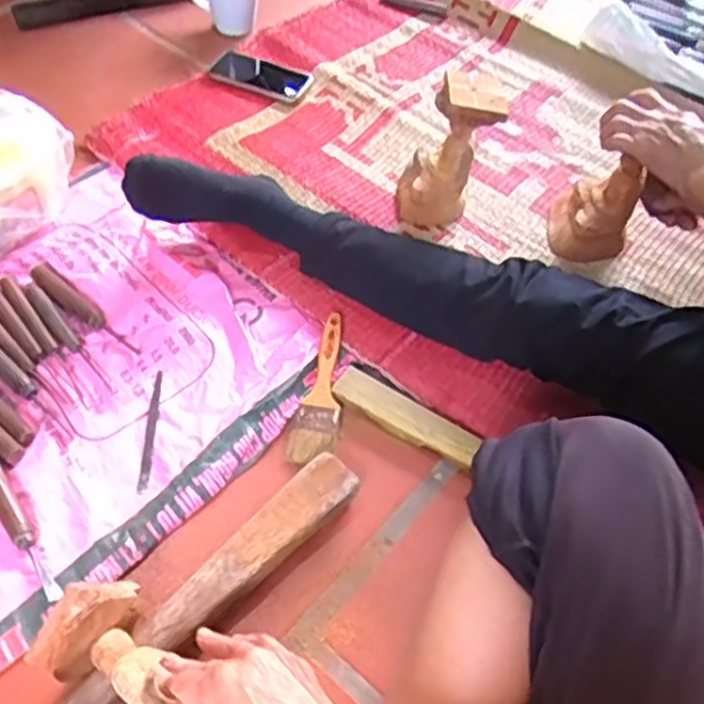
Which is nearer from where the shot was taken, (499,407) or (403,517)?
(403,517)

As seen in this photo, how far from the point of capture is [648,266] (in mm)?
935

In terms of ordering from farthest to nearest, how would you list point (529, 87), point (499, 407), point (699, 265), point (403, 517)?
point (529, 87)
point (699, 265)
point (499, 407)
point (403, 517)

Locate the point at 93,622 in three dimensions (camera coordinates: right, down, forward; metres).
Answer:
(-0.195, 0.204, 0.552)

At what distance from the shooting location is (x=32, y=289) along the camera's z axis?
823 millimetres

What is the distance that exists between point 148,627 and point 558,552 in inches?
13.27

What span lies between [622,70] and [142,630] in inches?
42.34

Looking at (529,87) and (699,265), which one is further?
(529,87)

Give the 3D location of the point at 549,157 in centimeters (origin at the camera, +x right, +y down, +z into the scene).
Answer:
(28.3, -27.9, 105.0)

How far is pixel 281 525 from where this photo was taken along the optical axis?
65.5 centimetres

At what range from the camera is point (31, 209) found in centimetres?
85.8

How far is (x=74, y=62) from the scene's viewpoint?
3.683 ft

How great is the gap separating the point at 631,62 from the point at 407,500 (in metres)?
0.85

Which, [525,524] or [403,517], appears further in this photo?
[403,517]

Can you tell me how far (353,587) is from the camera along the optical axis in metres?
0.66

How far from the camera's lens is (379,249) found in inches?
31.84

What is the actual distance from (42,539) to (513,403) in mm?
483

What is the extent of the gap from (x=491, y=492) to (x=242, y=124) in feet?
2.30

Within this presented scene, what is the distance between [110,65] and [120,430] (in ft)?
2.17

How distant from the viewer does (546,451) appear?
518 mm

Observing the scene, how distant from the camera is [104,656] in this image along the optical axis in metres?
0.55

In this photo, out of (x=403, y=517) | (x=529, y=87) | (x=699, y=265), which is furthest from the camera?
(x=529, y=87)

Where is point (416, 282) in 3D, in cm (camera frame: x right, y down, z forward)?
(7.1, -7.6, 80.1)
